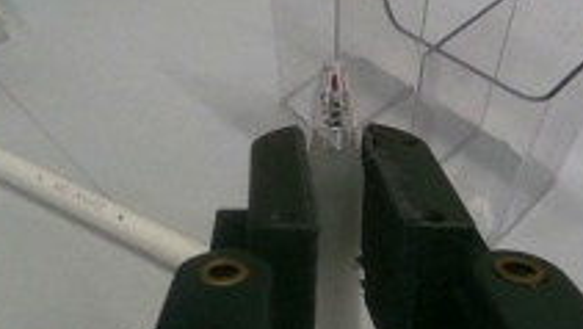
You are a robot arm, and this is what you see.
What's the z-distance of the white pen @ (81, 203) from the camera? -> 0.259 metres.
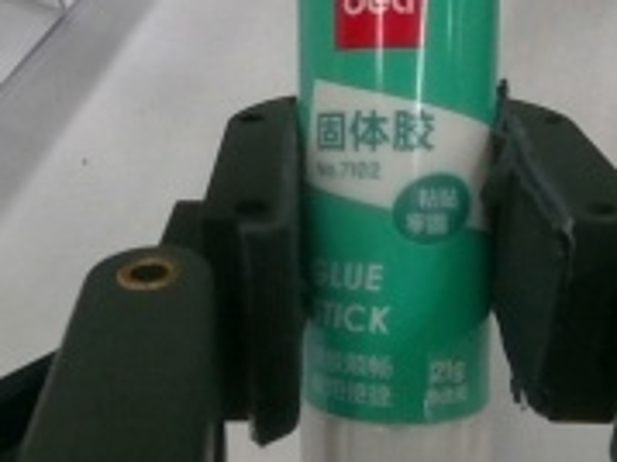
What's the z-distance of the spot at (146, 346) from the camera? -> 0.065 metres.
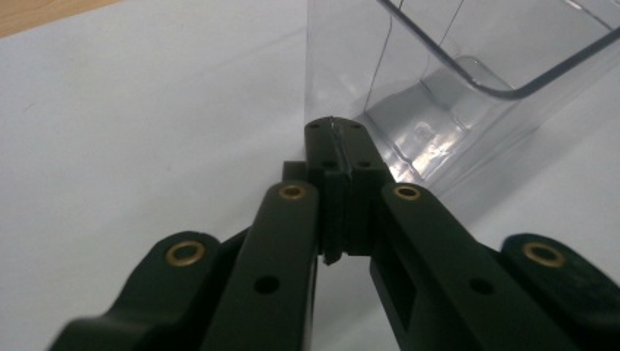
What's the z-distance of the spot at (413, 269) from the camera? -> 0.064 metres.
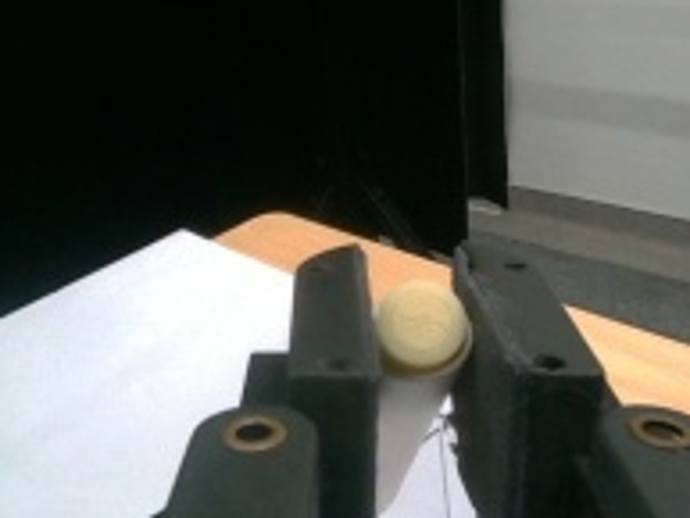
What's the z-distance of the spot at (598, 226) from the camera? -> 1.940 metres.
